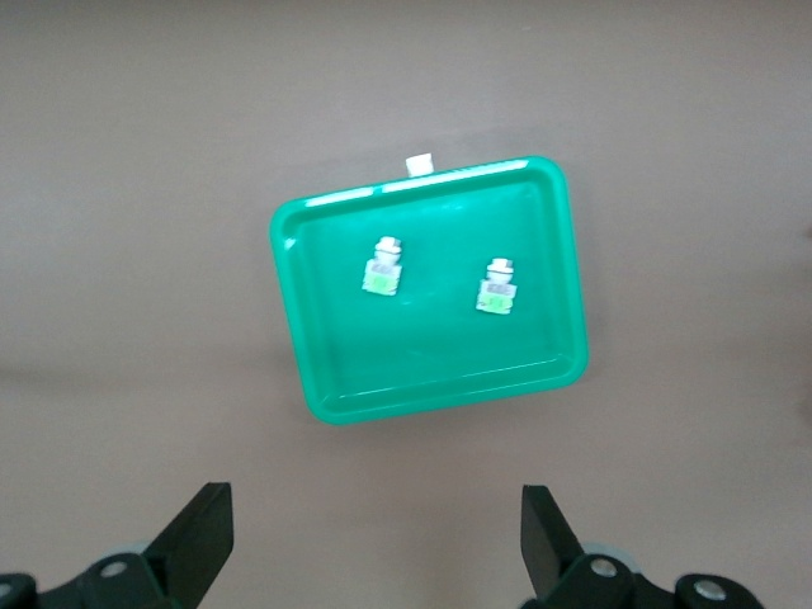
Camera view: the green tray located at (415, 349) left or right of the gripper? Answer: From what I can see, right.
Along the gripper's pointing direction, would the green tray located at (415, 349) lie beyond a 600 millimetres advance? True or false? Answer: False
